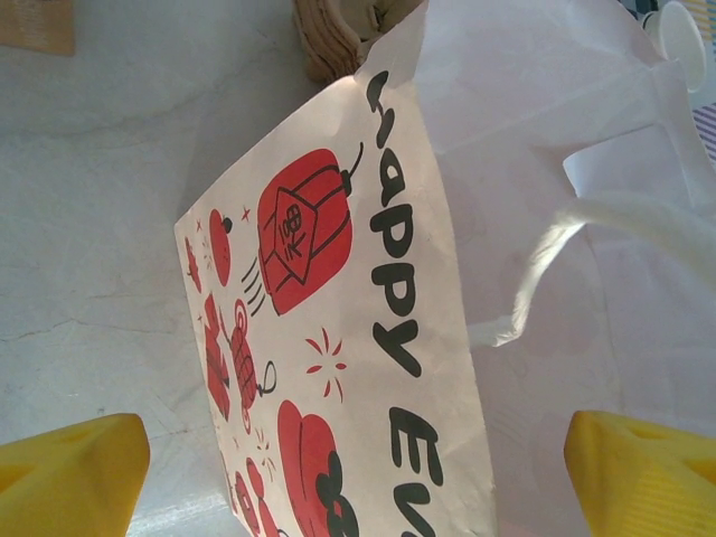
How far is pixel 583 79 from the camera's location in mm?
151

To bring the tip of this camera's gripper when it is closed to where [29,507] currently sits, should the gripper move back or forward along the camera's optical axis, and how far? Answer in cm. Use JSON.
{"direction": "back", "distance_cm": 3.2}

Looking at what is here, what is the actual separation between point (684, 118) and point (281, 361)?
6.30 inches

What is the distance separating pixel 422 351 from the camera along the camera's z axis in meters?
0.092

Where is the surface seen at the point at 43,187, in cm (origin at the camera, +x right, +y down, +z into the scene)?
(-19.2, -5.1, 27.0)

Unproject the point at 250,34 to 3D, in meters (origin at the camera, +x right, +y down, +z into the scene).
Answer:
(-0.082, -0.189, 0.350)

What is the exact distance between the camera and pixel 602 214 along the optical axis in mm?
160

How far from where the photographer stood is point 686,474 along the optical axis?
0.064 meters

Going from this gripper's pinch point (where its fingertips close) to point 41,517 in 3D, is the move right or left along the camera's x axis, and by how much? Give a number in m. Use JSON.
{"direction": "left", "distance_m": 0.046}

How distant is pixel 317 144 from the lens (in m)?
0.129

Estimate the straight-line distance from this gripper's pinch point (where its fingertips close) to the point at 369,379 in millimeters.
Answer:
20

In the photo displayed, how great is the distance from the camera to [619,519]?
0.076 meters

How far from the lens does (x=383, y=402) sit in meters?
0.105

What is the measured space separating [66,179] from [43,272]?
0.060 m

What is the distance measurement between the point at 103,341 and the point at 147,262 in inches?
2.27

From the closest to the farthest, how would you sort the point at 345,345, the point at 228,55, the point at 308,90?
the point at 345,345 < the point at 228,55 < the point at 308,90

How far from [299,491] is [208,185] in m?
0.234

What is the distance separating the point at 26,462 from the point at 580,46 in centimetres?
17.5

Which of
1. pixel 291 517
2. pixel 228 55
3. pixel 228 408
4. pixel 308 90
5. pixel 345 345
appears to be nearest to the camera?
pixel 345 345

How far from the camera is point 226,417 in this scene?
25.7 cm

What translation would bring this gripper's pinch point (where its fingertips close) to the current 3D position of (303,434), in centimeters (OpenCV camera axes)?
(-1.7, 2.0, 5.4)

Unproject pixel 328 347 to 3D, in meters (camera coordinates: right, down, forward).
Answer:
(-0.007, 0.023, 0.129)

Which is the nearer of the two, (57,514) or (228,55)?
(57,514)

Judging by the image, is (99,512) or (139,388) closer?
(99,512)

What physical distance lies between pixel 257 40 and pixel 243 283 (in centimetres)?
25.3

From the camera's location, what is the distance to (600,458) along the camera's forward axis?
3.21 inches

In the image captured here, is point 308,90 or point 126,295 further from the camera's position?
point 308,90
